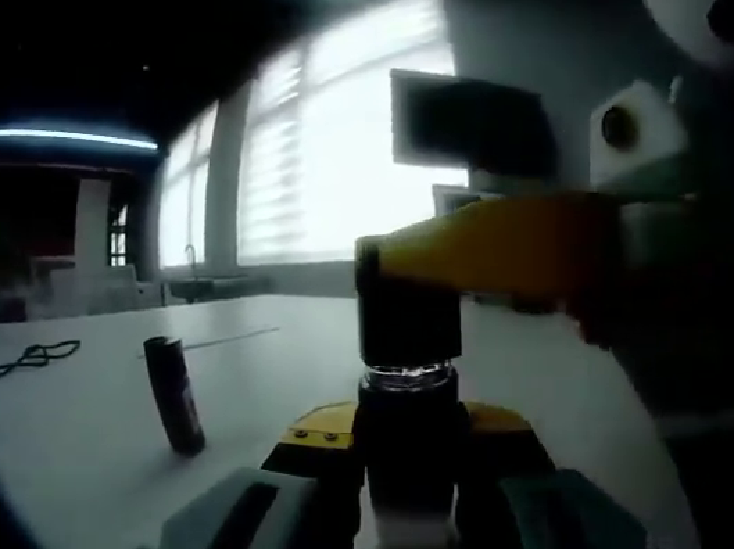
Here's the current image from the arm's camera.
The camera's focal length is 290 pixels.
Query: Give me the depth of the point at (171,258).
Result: The point at (171,258) has a depth from the camera of 308 centimeters.
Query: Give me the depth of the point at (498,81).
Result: The point at (498,81) has a depth from the camera of 103 centimeters.
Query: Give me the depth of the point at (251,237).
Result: The point at (251,237) has a depth from the camera of 210 centimeters.
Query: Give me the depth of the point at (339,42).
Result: The point at (339,42) has a depth from the camera of 160 centimeters.
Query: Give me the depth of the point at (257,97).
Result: The point at (257,97) has a depth from the camera of 211 centimeters.
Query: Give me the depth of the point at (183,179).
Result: The point at (183,179) has a depth from the camera of 290 centimeters.
